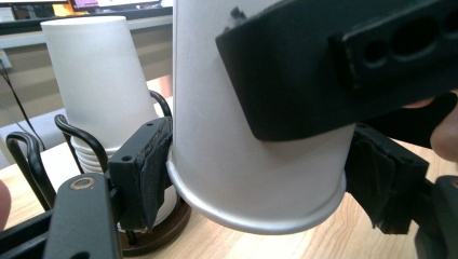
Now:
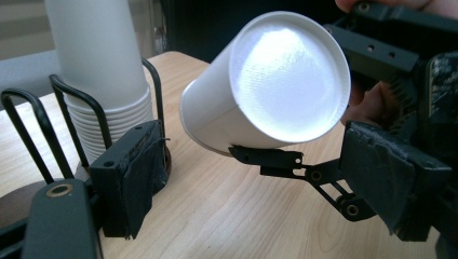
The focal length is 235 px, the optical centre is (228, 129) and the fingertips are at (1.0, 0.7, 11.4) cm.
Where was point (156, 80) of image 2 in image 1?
[166, 112]
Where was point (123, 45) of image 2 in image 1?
[125, 78]
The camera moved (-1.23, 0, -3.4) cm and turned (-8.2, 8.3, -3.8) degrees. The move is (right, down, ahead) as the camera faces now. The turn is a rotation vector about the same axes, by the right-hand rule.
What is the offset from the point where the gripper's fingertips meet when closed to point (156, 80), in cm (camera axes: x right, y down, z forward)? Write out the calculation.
In image 1: (166, 112)
Lens distortion: small
With the camera's turn undone = (166, 112) rotated by (8.2, -8.3, 3.8) degrees = (128, 70)
Shift in x = 128 - 156 = -28 px
Pixels from centre = 128 - 228 = -100 px
Depth = (focal length * move right - pixels from centre * move ahead) / shift = (235 * (-1.23) - (-100) * (-3.4)) / (-28) = (-289.05 - 340) / (-28) = -629.05 / (-28) = 22.5 cm
Right of the camera = (x - centre x) * depth / focal length = (156 - 228) * 22.5 / 235 = -6.9 cm
Down from the camera = (y - centre y) * depth / focal length = (80 - 129) * 22.5 / 235 = -4.7 cm
Offset = (right, down, depth) - fingertips = (-6.9, -4.7, 22.5) - (1.0, 0.7, 11.4) = (-7.9, -5.4, 11.1) cm
Between the fingers? no
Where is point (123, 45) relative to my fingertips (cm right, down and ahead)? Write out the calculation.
In image 1: (125, 78)
Lens distortion: small
With the camera's turn undone = (125, 78) rotated by (8.2, -8.3, 3.8) degrees = (80, 27)
Shift in x = 80 - 123 = -43 px
Pixels from centre = 80 - 228 = -148 px
Depth = (focal length * move right - pixels from centre * move ahead) / shift = (235 * (-1.23) - (-148) * (-3.4)) / (-43) = (-289.05 - 503.2) / (-43) = -792.25 / (-43) = 18.4 cm
Right of the camera = (x - centre x) * depth / focal length = (123 - 228) * 18.4 / 235 = -8.2 cm
Down from the camera = (y - centre y) * depth / focal length = (45 - 129) * 18.4 / 235 = -6.6 cm
Offset = (right, down, depth) - fingertips = (-8.2, -6.6, 18.4) - (1.0, 0.7, 11.4) = (-9.2, -7.3, 7.0) cm
Between the fingers? no
